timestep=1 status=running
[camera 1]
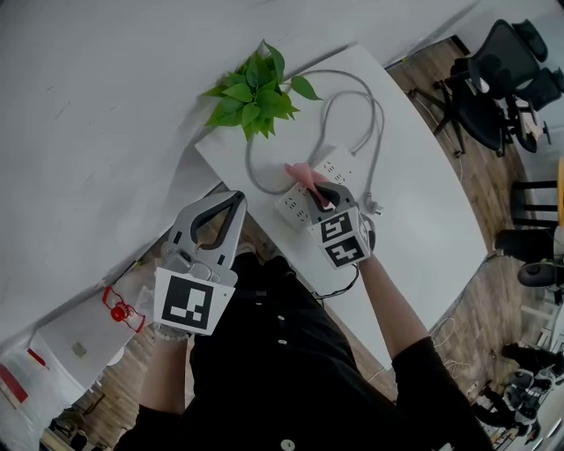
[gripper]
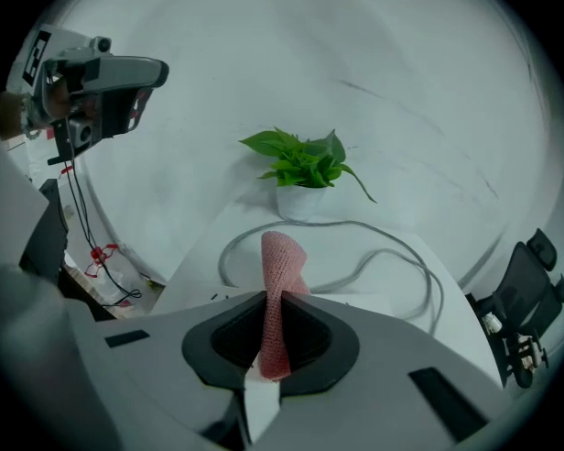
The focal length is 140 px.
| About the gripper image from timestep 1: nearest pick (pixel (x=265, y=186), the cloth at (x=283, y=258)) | cloth at (x=283, y=258) |
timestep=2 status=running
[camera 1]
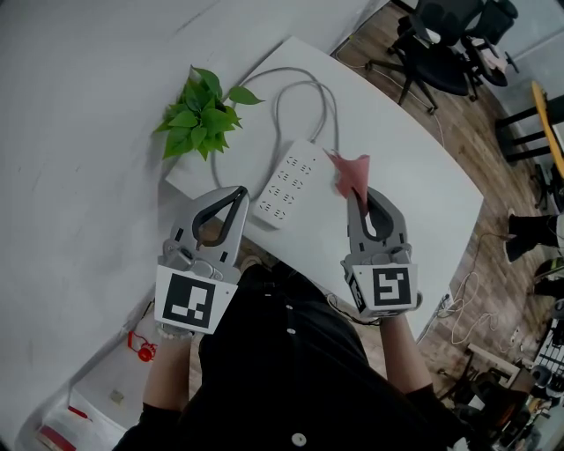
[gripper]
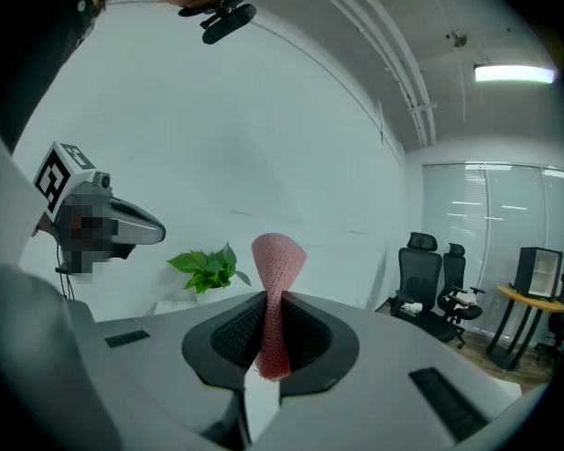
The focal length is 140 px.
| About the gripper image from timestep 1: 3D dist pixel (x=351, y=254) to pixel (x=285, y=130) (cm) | 29.1 |
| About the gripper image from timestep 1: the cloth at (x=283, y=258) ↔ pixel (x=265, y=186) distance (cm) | 25.9 |
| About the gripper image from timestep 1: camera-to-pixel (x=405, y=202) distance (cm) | 32.8 |
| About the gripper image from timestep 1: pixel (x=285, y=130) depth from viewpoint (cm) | 26.1 |
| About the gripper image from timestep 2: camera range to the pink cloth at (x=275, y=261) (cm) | 11.0 |
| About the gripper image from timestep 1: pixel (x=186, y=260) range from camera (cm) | 18.1 |
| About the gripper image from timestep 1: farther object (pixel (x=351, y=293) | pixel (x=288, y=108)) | pixel (x=288, y=108) |
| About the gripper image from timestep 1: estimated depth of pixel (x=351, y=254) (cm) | 24.5 |
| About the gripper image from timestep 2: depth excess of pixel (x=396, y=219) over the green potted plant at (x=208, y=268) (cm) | 116.5 |
